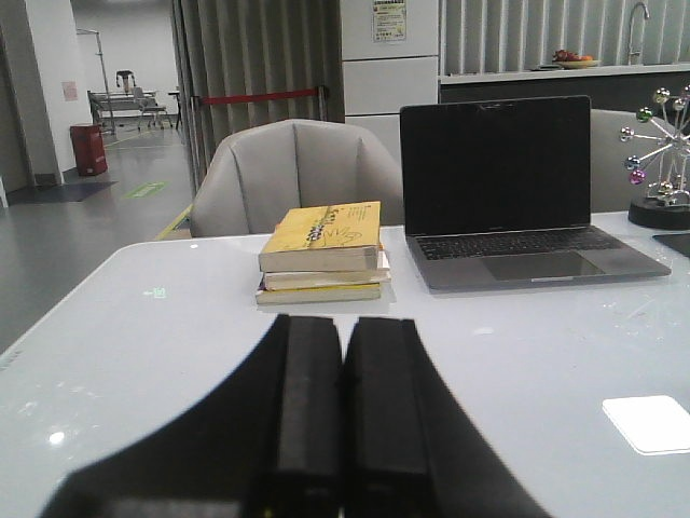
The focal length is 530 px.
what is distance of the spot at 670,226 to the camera ~33.2 inches
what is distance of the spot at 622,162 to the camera ~41.0 inches
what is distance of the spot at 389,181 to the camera ~43.9 inches
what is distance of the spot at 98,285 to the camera ~29.4 inches
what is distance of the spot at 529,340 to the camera ~21.0 inches
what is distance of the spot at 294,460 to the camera ~2.9 inches
